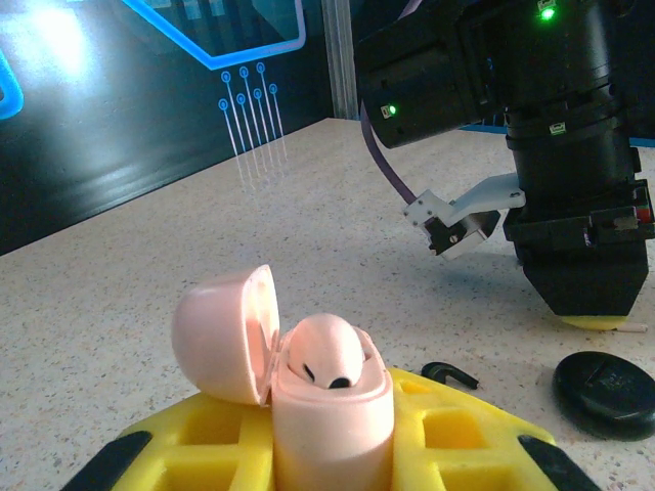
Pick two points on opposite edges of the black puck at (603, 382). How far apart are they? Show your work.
Actual size ≈ 4.4 cm
Opposite edges: (603, 353), (603, 436)
Apparent size = 436 - 353 = 83 px
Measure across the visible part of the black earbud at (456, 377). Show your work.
Actual size ≈ 3.2 cm
Opposite edges: (423, 366), (477, 384)
Apparent size = √((477 - 423)² + (384 - 366)²) = 57 px
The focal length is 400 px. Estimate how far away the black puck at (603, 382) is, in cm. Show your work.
Distance from the camera = focal length · actual size / apparent size = 400 · 4.4 / 83 = 21.2 cm
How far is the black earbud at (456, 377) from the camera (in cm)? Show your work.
Distance from the camera = focal length · actual size / apparent size = 400 · 3.2 / 57 = 22.5 cm
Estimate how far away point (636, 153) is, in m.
0.230
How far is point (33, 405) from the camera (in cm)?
26.5
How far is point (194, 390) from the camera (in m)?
0.259
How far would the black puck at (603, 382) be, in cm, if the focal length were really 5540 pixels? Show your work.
Distance from the camera = focal length · actual size / apparent size = 5540 · 4.4 / 83 = 293.7 cm
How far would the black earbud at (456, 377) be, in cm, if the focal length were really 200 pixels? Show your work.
Distance from the camera = focal length · actual size / apparent size = 200 · 3.2 / 57 = 11.2 cm
